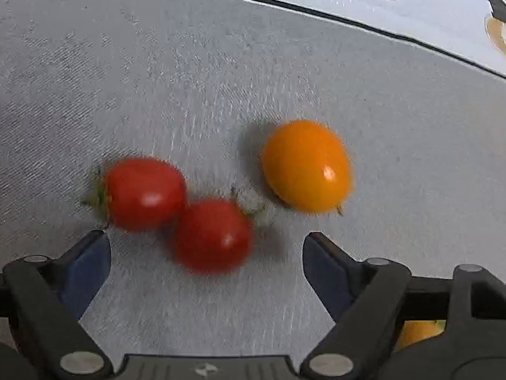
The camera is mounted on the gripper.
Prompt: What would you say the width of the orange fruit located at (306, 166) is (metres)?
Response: 0.038 m

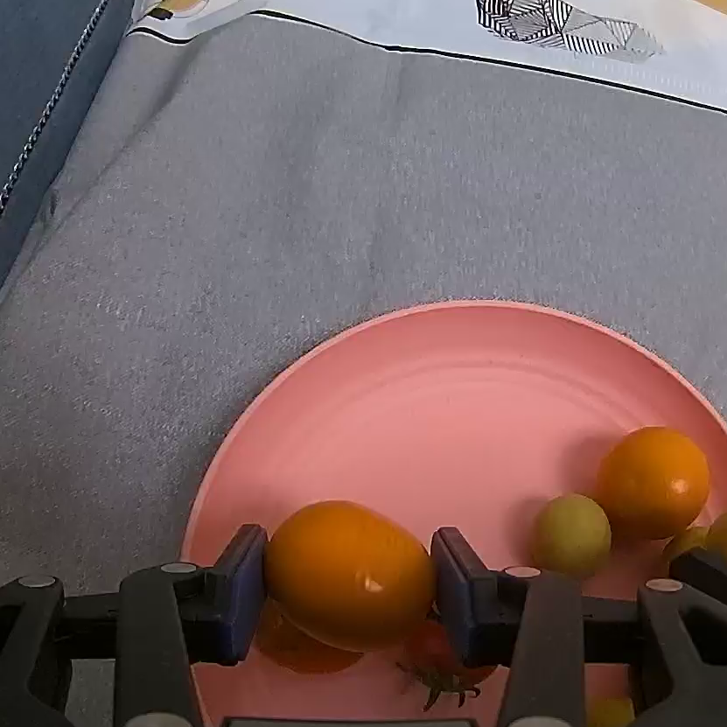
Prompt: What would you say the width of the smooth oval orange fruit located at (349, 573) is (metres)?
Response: 0.037 m

